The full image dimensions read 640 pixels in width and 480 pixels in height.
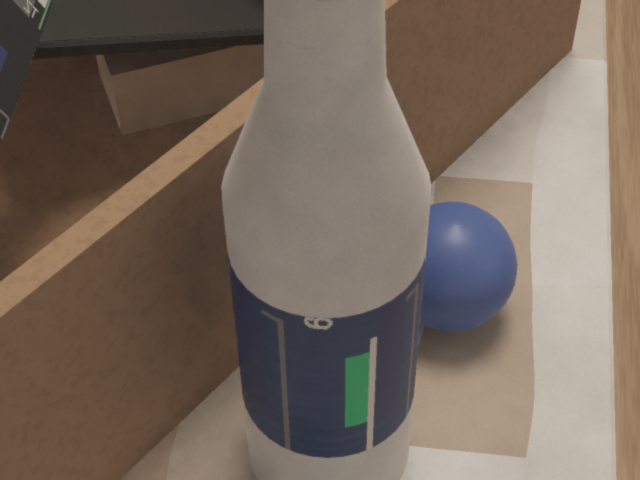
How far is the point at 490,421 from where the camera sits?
1.462 ft

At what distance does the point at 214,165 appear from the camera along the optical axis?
0.379 meters

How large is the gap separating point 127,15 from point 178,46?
24mm

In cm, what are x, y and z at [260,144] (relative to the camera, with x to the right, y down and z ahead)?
(-1.6, -2.5, 30.9)

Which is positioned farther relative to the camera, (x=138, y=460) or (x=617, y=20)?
(x=617, y=20)

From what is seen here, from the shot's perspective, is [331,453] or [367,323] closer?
[367,323]

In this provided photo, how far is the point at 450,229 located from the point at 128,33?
0.504 feet

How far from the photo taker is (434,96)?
0.488 m

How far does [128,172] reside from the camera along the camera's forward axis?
0.532 m

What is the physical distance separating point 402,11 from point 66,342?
17.2 centimetres

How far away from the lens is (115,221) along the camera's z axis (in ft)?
1.157

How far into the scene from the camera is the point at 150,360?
406mm

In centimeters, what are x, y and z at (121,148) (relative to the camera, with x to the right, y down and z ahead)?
(-9.2, -4.2, 54.3)

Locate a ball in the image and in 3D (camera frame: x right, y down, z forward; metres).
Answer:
[465,267], at (0.054, 0.010, 0.438)

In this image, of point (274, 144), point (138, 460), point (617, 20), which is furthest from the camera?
point (617, 20)

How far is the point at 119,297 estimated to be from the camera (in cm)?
37.2

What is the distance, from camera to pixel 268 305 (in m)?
0.338

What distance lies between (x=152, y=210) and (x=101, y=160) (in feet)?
0.600
